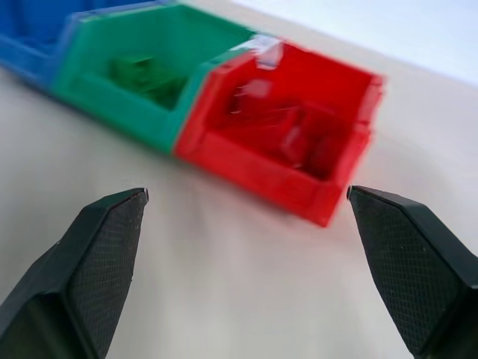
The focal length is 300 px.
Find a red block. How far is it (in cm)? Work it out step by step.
Position in the image: (282, 131)
Endpoints: (206, 82), (359, 155)
Size in pixels = √((359 − 206)² + (155 − 82)²) = 170 px
Actual size ≈ 11.9 cm
Depth = focal length × actual size / size in pixels = 300 × 11.9 / 170 = 21.0 cm
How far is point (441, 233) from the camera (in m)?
0.067
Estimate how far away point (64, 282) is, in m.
0.055
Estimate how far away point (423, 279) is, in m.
0.065
